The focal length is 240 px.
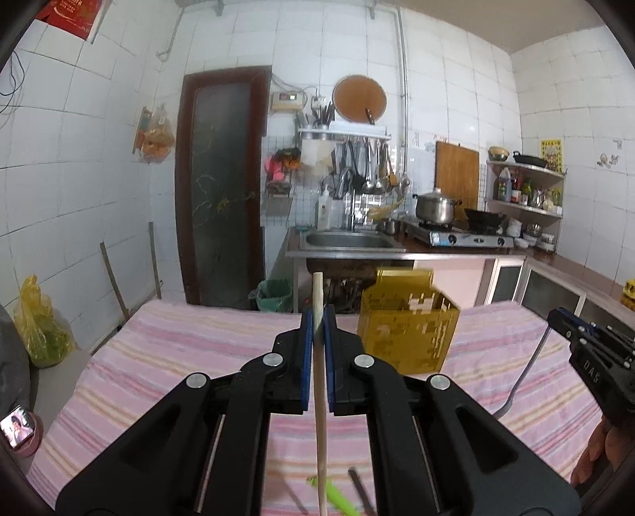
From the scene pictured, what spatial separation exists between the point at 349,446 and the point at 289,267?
148.0 centimetres

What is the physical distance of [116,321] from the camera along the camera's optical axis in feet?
3.494

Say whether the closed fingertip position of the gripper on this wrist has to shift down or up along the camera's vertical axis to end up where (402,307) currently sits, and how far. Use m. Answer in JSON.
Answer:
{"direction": "down", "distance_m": 0.061}

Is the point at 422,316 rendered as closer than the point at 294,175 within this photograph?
Yes

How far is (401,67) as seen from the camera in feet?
4.426

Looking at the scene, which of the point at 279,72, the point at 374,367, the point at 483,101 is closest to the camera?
the point at 374,367

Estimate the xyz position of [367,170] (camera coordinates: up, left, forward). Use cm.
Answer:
(52.0, -31.9, 147.5)

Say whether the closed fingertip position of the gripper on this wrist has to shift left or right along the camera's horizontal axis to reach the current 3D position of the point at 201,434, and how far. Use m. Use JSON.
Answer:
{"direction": "left", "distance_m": 0.029}

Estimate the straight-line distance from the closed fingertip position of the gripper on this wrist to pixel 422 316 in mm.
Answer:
258

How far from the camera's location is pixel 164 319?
0.458 meters

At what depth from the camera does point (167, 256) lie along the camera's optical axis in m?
1.630

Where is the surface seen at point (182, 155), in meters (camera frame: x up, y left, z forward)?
(0.683, 0.949, 1.442)

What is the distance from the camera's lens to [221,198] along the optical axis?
156.6cm

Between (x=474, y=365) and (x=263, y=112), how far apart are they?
1677mm

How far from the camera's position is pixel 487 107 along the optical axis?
4.750ft

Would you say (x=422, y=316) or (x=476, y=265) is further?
(x=476, y=265)

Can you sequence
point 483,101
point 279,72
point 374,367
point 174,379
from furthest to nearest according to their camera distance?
1. point 483,101
2. point 279,72
3. point 174,379
4. point 374,367

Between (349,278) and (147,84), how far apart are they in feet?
6.323

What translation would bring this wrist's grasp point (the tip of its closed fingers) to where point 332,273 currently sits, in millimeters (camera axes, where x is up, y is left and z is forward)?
(-69, -78, 1079)

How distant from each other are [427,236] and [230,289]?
1.401 m

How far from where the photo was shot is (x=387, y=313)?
12.94 inches

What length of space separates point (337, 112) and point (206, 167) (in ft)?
3.149

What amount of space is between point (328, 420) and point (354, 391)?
0.285m

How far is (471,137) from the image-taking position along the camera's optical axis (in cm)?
152.1

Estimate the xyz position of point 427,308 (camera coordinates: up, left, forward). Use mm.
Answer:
(-101, -200, 405)

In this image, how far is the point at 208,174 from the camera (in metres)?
1.512
